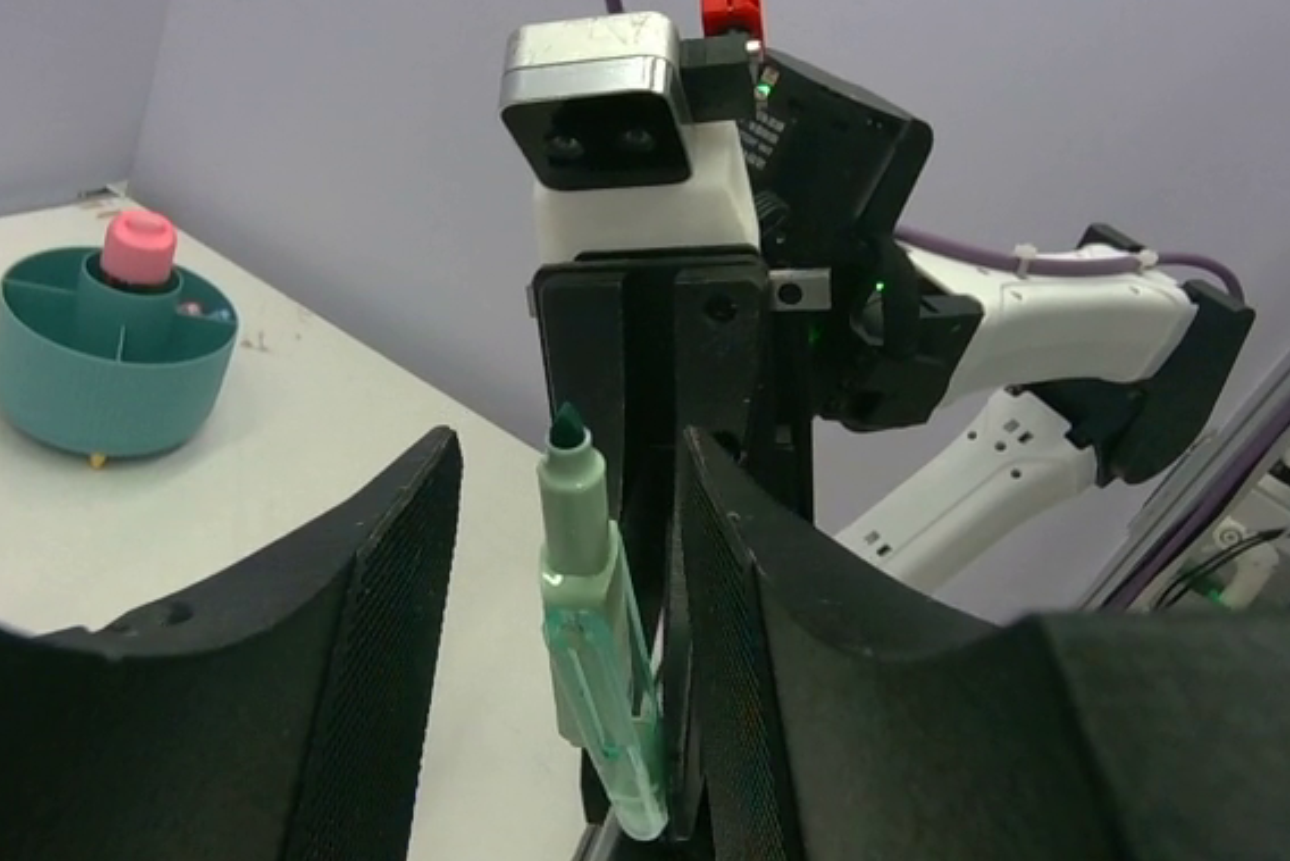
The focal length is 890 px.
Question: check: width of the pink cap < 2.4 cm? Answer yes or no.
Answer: no

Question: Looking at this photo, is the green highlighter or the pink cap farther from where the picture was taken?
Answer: The pink cap, by depth.

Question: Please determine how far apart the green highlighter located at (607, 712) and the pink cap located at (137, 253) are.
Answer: That's roughly 52.5 cm.

